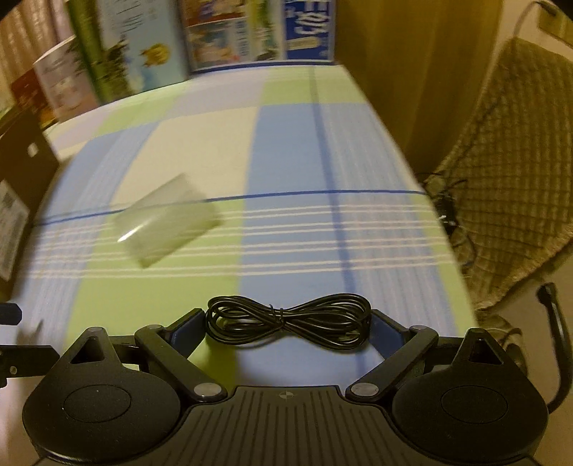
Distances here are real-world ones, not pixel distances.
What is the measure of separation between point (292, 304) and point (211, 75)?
457 mm

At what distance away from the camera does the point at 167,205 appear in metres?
0.225

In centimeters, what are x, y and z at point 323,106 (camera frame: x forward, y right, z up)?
(31.5, 5.0, 18.7)

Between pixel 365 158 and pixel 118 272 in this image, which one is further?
pixel 365 158

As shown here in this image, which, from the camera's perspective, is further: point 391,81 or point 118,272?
point 391,81

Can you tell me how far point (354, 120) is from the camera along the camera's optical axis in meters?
0.293

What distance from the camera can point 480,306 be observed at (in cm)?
48.7

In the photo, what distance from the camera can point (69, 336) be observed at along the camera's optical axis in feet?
0.505

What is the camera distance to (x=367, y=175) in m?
0.236

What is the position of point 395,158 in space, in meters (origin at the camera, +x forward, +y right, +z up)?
(0.251, 0.114, 0.093)

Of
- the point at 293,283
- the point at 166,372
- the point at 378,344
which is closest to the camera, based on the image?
the point at 166,372

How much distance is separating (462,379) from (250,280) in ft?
0.482

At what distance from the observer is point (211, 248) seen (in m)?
0.197

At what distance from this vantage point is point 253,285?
0.178 m

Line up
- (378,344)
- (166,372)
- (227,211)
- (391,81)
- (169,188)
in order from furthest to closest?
1. (391,81)
2. (169,188)
3. (227,211)
4. (378,344)
5. (166,372)

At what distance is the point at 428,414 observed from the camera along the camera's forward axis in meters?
0.044

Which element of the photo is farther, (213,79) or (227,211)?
(213,79)

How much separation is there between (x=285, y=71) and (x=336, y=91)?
123mm

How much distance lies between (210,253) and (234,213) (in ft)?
0.137

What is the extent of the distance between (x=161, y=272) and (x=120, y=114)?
14.26 inches

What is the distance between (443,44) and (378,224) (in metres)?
0.613

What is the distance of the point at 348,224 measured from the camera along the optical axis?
20.5cm

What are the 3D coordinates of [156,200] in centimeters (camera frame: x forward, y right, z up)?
(23.0, -12.2, 4.5)
